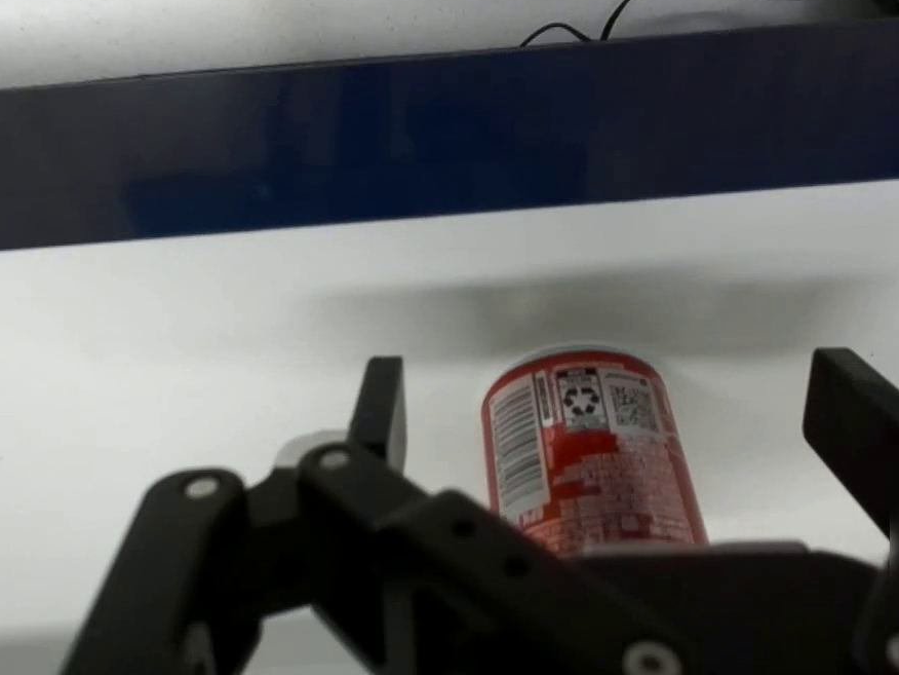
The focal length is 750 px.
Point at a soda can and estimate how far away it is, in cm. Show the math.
Pixel: (591, 458)
Edge pixels: (484, 460), (680, 443)
Apparent size = sqrt((680 - 484)^2 + (460 - 443)^2) = 197 px
Actual size: about 5.4 cm
Depth = focal length * actual size / apparent size = 750 * 5.4 / 197 = 20.6 cm
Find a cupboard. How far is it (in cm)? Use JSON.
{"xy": [109, 368], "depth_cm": 21.2}
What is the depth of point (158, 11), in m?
0.801
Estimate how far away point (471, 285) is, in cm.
19.7
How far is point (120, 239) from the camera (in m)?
0.179
